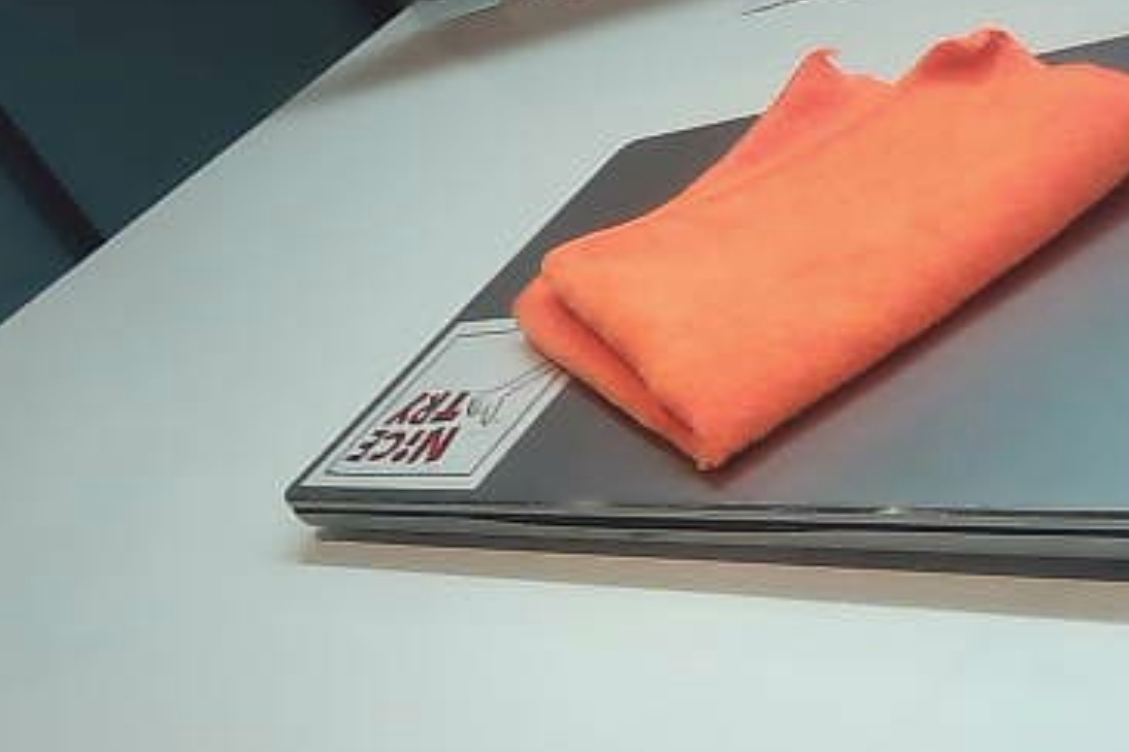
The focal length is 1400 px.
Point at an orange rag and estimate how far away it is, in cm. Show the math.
Location: (842, 236)
Endpoints: (600, 398), (1044, 62)
Size in pixels = √((1044 − 600)² + (398 − 62)²) = 557 px
True size ≈ 16.5 cm
Distance = focal length × true size ÷ size in pixels = 1400 × 16.5 ÷ 557 = 41.5 cm
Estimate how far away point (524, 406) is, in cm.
44.4
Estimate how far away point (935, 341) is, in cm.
36.5
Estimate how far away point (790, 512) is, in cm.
33.8
